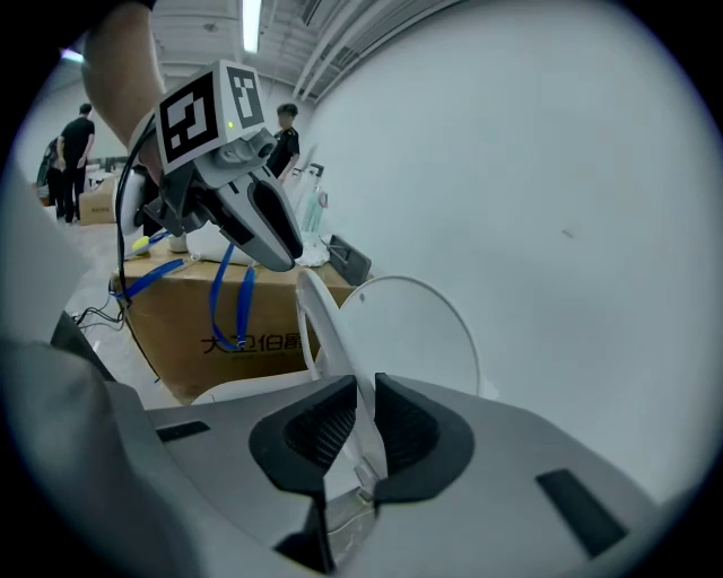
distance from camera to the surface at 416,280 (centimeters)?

About 29 centimeters.

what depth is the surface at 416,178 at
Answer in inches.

I'd say 22 inches.

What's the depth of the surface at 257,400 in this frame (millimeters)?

About 65 millimeters from the camera.

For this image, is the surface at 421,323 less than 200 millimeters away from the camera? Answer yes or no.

no

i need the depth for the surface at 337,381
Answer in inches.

The camera is 4 inches from the surface at 337,381.

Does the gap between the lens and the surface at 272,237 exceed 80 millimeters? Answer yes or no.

yes

